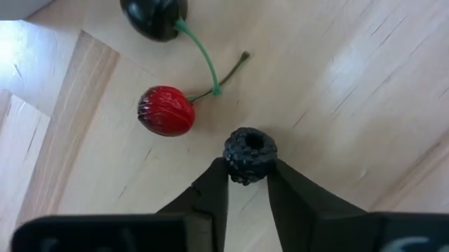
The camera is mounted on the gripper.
Query: Approaching the red cherry located at <165, 112> to sweep it over to the blackberry: come at it from the right or left, in camera terms?
Result: left
Query: Which direction, right or left, is a sideways-moving arm going if it passes over the blackberry before the red cherry located at <165, 112>?
Result: left
Query: Which side of the photo, top or bottom, should a crop start from so that the red cherry located at <165, 112> disappears before the blackberry?
Result: top
